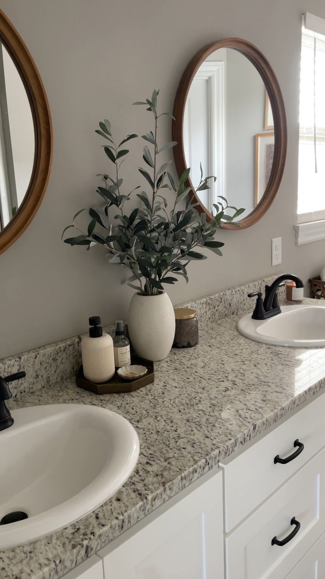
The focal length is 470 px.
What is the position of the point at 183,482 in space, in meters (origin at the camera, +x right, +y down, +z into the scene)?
(0.04, 0.34, 0.81)

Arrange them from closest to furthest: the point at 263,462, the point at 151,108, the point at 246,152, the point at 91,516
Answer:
the point at 91,516 → the point at 263,462 → the point at 151,108 → the point at 246,152

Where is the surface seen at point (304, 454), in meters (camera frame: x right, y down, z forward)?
(0.35, 0.41, 1.16)

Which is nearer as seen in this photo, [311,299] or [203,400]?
[203,400]

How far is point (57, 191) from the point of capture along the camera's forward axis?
1.19m

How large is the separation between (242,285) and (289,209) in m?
0.47

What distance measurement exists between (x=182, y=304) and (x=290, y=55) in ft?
3.80

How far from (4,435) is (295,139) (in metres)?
1.67

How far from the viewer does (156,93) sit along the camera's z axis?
47.1 inches

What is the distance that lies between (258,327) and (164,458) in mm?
787

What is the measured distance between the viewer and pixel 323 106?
2.23 meters

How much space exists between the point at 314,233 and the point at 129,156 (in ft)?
3.85

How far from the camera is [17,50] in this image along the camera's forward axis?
1044 mm

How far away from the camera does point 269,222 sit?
192 centimetres

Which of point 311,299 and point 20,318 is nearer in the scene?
point 20,318

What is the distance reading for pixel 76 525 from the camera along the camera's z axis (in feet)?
2.24

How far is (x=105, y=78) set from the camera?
1.26 meters

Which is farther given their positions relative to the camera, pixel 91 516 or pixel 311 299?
pixel 311 299

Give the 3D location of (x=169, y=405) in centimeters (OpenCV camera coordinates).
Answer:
(2, 26, 105)

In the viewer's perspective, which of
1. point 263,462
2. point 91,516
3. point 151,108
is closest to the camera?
point 91,516

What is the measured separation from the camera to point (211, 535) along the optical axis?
35.5 inches

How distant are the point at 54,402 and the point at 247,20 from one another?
1.48m

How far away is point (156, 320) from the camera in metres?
1.26
